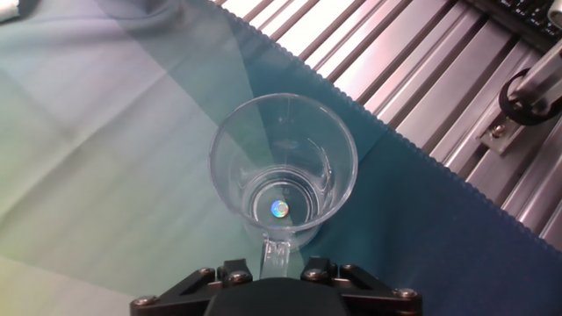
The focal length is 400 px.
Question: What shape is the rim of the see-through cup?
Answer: The rim is round, like a circle.

Question: Camera-wise, the surface at x=437, y=89 or the surface at x=419, y=234, which is closer? Answer in a sentence.
Answer: Of the surface at x=437, y=89 and the surface at x=419, y=234, the camera is closer to the surface at x=419, y=234.

Question: what is distance between the surface at x=419, y=234 and the cup at x=283, y=167
Answer in a sentence.
Answer: The direct distance between the surface at x=419, y=234 and the cup at x=283, y=167 works out to 13.5 cm.

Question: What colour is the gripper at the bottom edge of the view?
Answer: Black

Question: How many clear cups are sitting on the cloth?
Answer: There is one clear cup on the cloth.

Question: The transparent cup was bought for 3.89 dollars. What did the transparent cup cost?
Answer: 3.89 dollars

Question: So how far is the surface at x=477, y=89 from the surface at x=437, y=89? Answer in a sentence.
Answer: Between the surface at x=477, y=89 and the surface at x=437, y=89, the distance is 4.1 cm.

